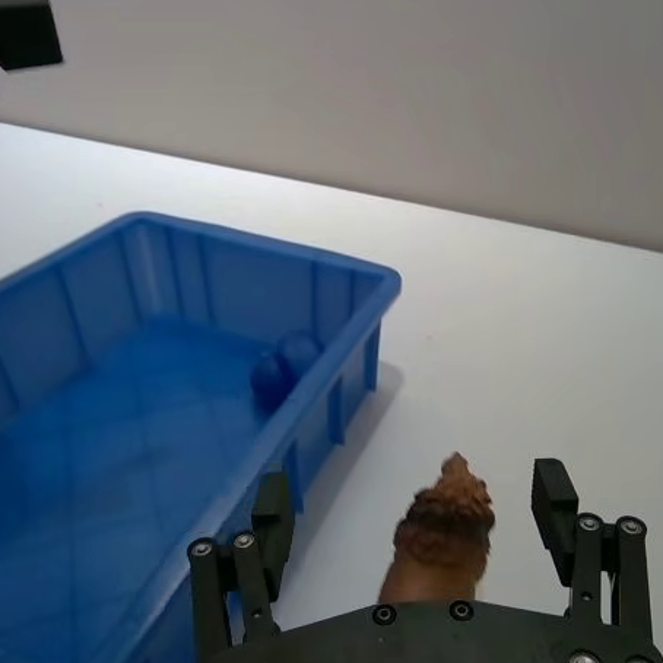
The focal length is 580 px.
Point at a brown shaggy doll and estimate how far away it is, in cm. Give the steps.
Pixel: (443, 532)
Opposite edges: (400, 523), (490, 546)
Size in the image = √((490 − 400)² + (546 − 523)²) = 93 px
Physical size ≈ 3.3 cm
Distance = focal length × physical size / size in the image = 580 × 3.3 / 93 = 20.6 cm
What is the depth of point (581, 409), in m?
0.351
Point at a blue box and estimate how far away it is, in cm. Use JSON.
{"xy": [267, 246], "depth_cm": 33.0}
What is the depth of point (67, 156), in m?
0.606
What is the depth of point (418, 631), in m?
0.099
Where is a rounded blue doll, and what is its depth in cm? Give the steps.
Pixel: (285, 367)
Opposite edges: (254, 402), (309, 333)
Size in the image = √((309 − 254)² + (402 − 333)²) = 88 px
Physical size ≈ 5.0 cm
Distance = focal length × physical size / size in the image = 580 × 5.0 / 88 = 33.0 cm
